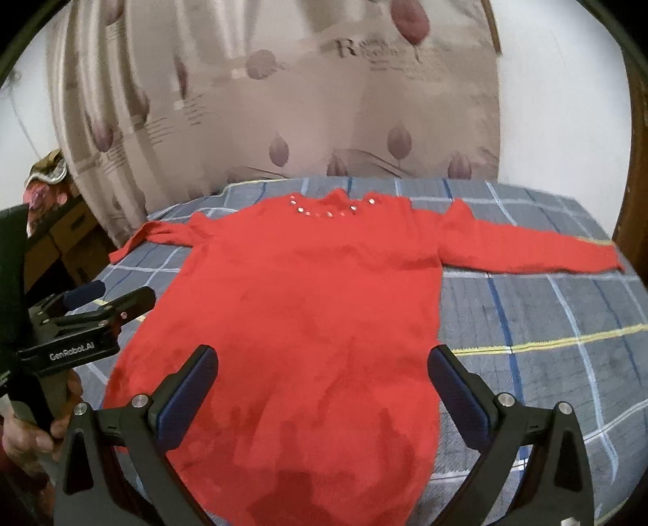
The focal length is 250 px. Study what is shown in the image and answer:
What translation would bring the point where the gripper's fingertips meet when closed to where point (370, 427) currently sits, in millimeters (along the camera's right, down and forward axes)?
(33, 73, 23)

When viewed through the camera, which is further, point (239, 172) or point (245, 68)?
point (239, 172)

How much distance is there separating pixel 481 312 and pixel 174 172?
0.814 m

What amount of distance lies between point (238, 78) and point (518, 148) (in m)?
0.651

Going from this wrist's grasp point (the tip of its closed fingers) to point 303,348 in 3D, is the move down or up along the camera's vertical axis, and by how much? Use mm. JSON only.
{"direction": "down", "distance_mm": 27}

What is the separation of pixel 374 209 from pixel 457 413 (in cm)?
36.1

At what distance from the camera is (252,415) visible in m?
0.164

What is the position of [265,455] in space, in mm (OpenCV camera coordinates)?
(-40, 128, 139)

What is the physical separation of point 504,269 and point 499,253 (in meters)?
0.027

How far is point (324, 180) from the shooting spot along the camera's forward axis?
0.542m

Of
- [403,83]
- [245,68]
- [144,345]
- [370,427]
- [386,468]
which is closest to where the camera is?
[386,468]

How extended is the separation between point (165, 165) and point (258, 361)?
71.2 cm

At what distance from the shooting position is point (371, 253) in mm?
298

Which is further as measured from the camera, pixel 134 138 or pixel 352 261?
pixel 134 138

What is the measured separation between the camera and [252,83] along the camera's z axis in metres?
0.428

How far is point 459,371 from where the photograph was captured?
0.260 ft

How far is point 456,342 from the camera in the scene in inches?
7.84

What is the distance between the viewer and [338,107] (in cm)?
43.2

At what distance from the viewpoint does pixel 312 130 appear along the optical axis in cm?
49.1

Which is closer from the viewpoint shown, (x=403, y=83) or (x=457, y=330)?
(x=457, y=330)

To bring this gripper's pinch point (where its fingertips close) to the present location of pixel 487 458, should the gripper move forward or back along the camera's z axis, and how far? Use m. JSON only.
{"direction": "back", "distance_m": 0.089}

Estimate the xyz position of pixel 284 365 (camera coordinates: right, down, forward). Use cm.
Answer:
(-3.2, 7.6, 19.7)

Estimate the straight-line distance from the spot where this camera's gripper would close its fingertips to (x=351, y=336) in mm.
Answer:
80

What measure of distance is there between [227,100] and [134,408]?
627 mm

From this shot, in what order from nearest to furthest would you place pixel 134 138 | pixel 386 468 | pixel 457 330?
pixel 386 468 → pixel 457 330 → pixel 134 138

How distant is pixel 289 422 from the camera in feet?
0.515

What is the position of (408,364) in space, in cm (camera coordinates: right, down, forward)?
(6.8, 7.2, 18.2)
